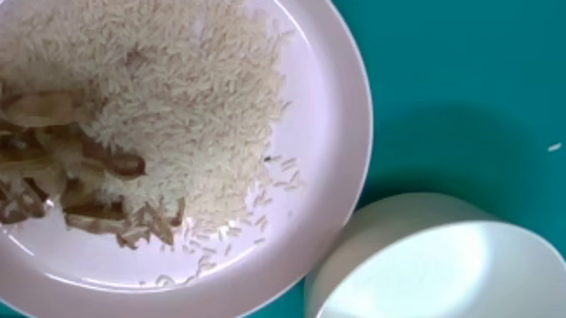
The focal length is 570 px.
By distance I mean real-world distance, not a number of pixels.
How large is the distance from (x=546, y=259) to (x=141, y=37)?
194 mm

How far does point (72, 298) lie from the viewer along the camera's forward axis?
0.815 feet

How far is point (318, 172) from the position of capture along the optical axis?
9.97 inches

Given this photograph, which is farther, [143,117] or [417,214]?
[417,214]

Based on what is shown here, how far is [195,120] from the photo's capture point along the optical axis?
0.224 metres

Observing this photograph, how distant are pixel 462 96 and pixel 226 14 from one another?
0.116 meters

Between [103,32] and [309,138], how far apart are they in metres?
0.097

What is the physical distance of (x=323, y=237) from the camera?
257mm

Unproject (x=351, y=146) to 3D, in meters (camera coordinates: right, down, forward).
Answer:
(0.027, -0.005, 0.243)

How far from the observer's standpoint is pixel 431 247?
11.55 inches

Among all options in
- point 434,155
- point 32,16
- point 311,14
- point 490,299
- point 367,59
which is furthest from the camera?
point 490,299

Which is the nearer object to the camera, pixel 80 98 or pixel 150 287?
pixel 80 98

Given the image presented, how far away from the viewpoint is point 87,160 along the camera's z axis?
21.1 centimetres

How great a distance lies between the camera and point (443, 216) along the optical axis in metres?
0.243

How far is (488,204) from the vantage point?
0.295 meters

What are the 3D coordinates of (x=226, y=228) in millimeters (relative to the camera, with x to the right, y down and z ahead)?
(-26, 32, 258)

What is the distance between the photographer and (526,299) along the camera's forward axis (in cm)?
28.6

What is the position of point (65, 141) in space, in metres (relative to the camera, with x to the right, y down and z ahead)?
(-0.083, -0.007, 0.206)

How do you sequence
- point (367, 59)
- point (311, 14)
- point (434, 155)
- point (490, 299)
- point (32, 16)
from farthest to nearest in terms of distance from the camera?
point (490, 299), point (434, 155), point (367, 59), point (311, 14), point (32, 16)

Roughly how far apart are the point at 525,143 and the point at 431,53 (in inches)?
2.75

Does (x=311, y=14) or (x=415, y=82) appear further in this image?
(x=415, y=82)
